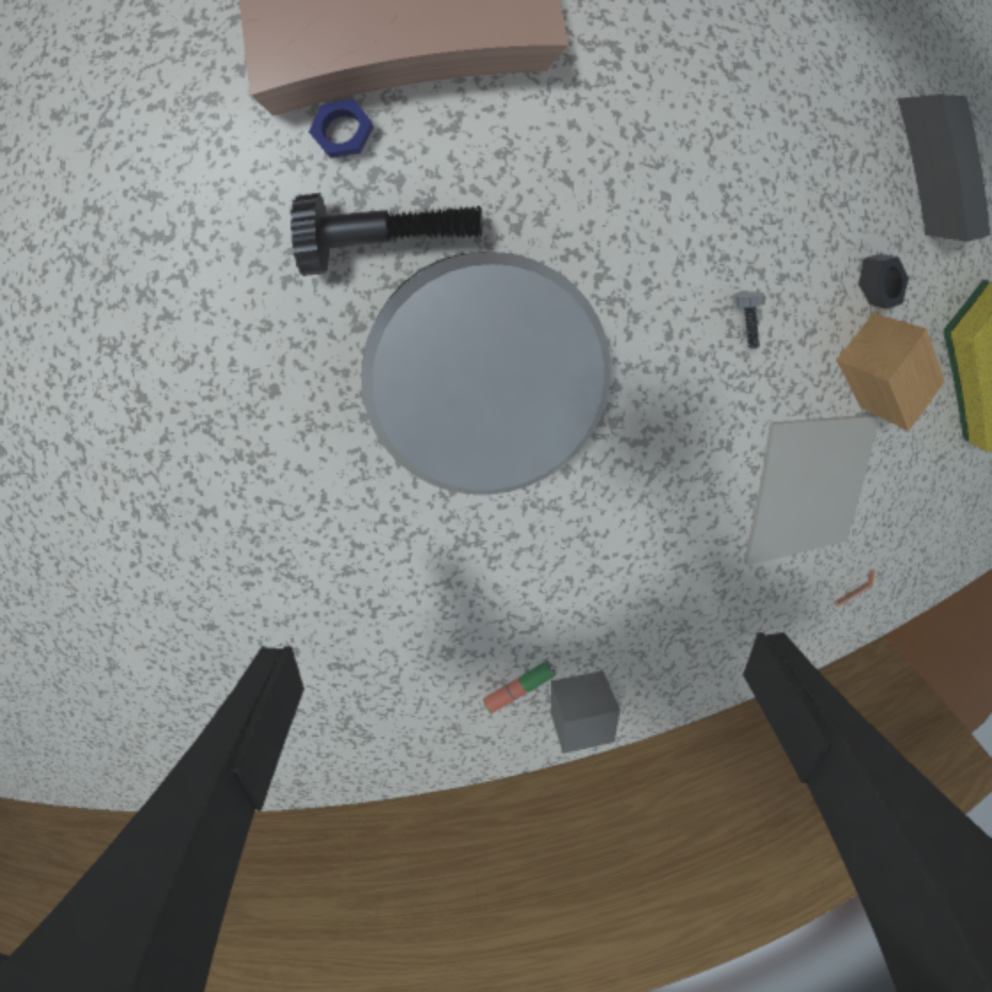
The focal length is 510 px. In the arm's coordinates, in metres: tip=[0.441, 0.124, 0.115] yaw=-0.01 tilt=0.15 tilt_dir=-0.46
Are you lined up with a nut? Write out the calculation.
Nut: pixel (333, 114)
Spot straight below the gripper: (480, 493)
Offset right in the picture ≈ -0.048 m
Offset up in the picture ≈ 0.138 m
Picture right, in the arm's axes = (cos(yaw), sin(yaw)) = (cos(-0.01), sin(-0.01)) = (1.000, -0.010)
Picture up, in the arm's axes = (-sin(yaw), cos(yaw)) = (0.010, 1.000)
Move = offset right · picture right + offset up · picture up = -0.048 · (1.000, -0.010) + 0.138 · (0.010, 1.000) = (-0.047, 0.138) m
Target = tip + move = (0.441, 0.124) + (-0.047, 0.138) = (0.394, 0.262) m
Length of the move = √((-0.047)² + 0.138²) = 0.146 m
Lined up (within 0.02 m)? 0.146 ≥ 0.02, so no
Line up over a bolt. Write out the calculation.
Bolt: pixel (367, 229)
Spot straight below the gripper: (480, 493)
Offset right in the picture ≈ -0.035 m
Offset up in the picture ≈ 0.092 m
Picture right, in the arm's axes = (cos(yaw), sin(yaw)) = (cos(-0.01), sin(-0.01)) = (1.000, -0.010)
Picture up, in the arm's axes = (-sin(yaw), cos(yaw)) = (0.010, 1.000)
Move = offset right · picture right + offset up · picture up = -0.035 · (1.000, -0.010) + 0.092 · (0.010, 1.000) = (-0.034, 0.092) m
Target = tip + move = (0.441, 0.124) + (-0.034, 0.092) = (0.407, 0.216) m
Length of the move = √((-0.034)² + 0.092²) = 0.098 m
Lined up before the move (within 0.02 m)? 0.098 ≥ 0.02, so no
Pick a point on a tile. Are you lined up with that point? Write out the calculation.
Tile: pixel (810, 484)
Spot straight below the gripper: (480, 493)
Offset right in the picture ≈ 0.186 m
Offset up in the picture ≈ -0.023 m
Picture right, in the arm's axes = (cos(yaw), sin(yaw)) = (cos(-0.01), sin(-0.01)) = (1.000, -0.010)
Picture up, in the arm's axes = (-sin(yaw), cos(yaw)) = (0.010, 1.000)
Move = offset right · picture right + offset up · picture up = 0.186 · (1.000, -0.010) + (-0.023) · (0.010, 1.000) = (0.186, -0.025) m
Target = tip + move = (0.441, 0.124) + (0.186, -0.025) = (0.627, 0.099) m
Length of the move = √(0.186² + (-0.025)²) = 0.188 m
Lined up (within 0.02 m)? 0.188 ≥ 0.02, so no
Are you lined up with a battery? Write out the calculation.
Battery: pixel (519, 686)
Spot straight below the gripper: (480, 493)
Offset right in the picture ≈ 0.023 m
Offset up in the picture ≈ -0.133 m
Picture right, in the arm's axes = (cos(yaw), sin(yaw)) = (cos(-0.01), sin(-0.01)) = (1.000, -0.010)
Picture up, in the arm's axes = (-sin(yaw), cos(yaw)) = (0.010, 1.000)
Move = offset right · picture right + offset up · picture up = 0.023 · (1.000, -0.010) + (-0.133) · (0.010, 1.000) = (0.022, -0.133) m
Target = tip + move = (0.441, 0.124) + (0.022, -0.133) = (0.463, -0.009) m
Length of the move = √(0.022² + (-0.133)²) = 0.135 m
Lined up (within 0.02 m)? 0.135 ≥ 0.02, so no
